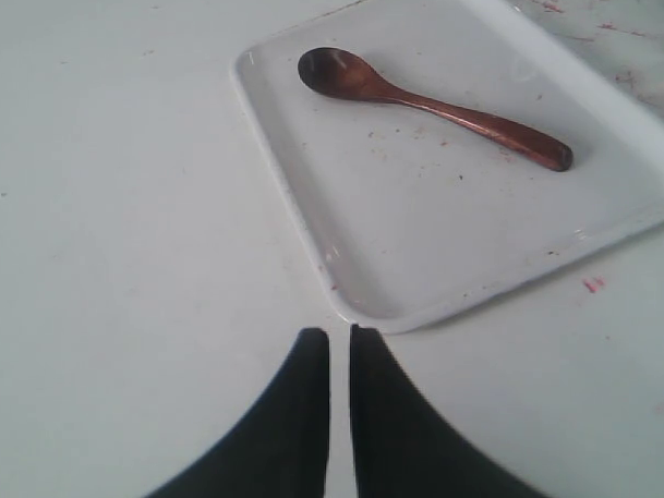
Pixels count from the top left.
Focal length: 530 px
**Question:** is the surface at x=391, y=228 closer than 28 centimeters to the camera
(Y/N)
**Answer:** N.

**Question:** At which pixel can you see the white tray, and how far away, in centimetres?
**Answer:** x=442, y=259, 34.1 centimeters

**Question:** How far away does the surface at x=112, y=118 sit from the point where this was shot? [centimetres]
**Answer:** 46.9

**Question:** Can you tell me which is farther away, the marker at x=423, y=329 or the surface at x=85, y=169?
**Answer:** Not in this picture.

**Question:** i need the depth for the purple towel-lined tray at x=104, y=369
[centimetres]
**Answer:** No purple towel-lined tray in view.

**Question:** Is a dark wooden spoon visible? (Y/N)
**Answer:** Y.

